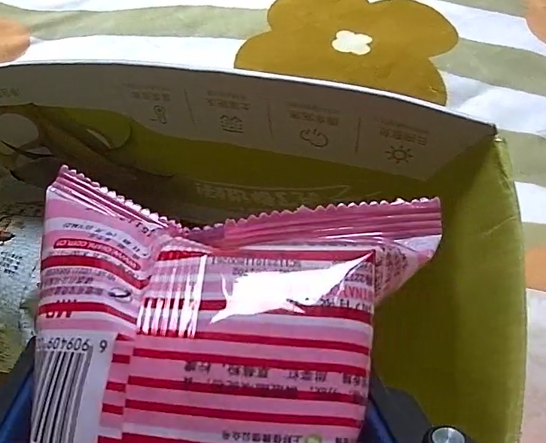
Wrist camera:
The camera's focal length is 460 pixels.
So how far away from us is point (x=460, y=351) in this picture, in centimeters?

14.6 cm

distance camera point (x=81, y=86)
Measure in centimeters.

19.3 cm

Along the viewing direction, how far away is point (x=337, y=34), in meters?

0.567 m

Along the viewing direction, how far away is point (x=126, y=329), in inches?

3.2 in

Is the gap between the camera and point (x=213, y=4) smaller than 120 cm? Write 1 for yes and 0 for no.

1

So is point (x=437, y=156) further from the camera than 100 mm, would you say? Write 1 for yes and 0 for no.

1

